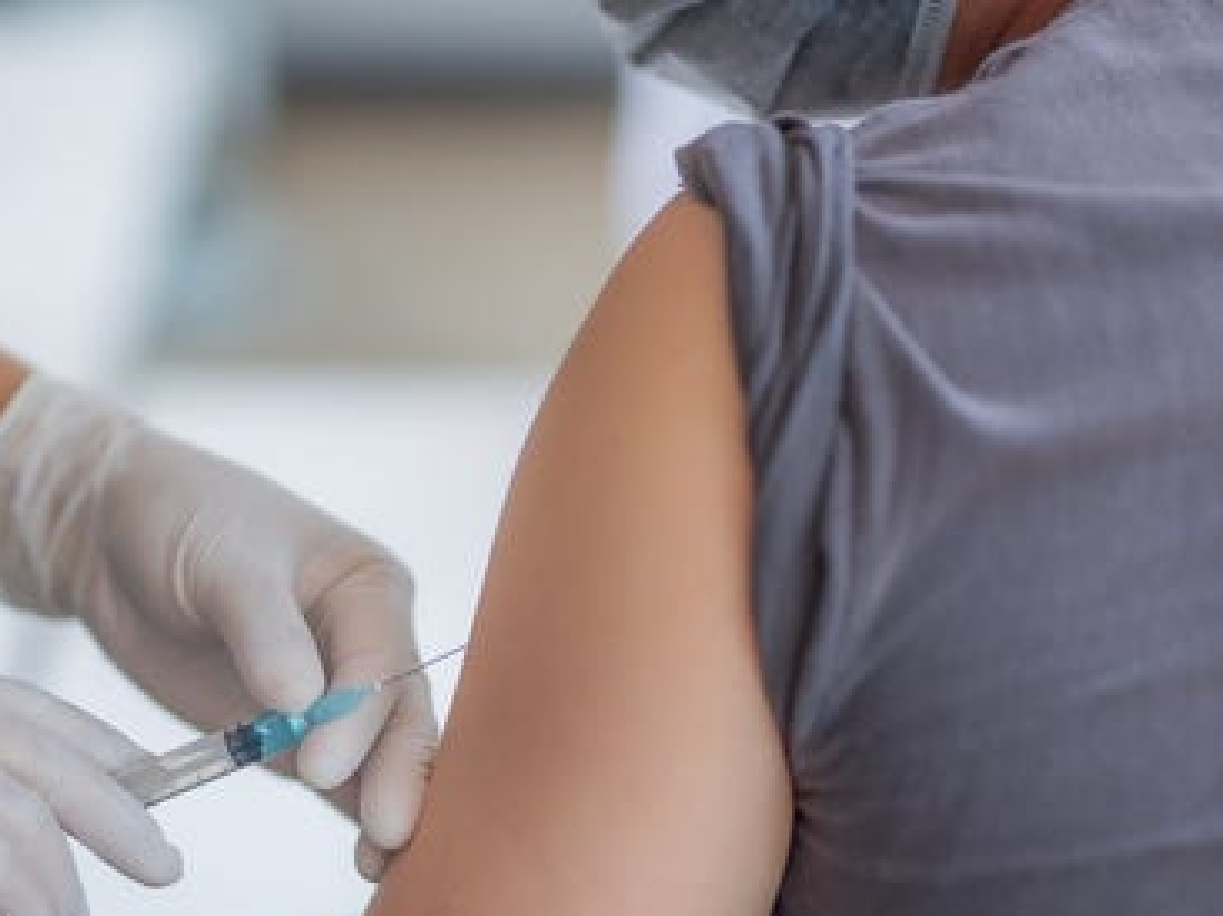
Measured across, the syringe comes to 0.5 inches.
From where the picture was taken, the syringe is about 42.6 inches away.
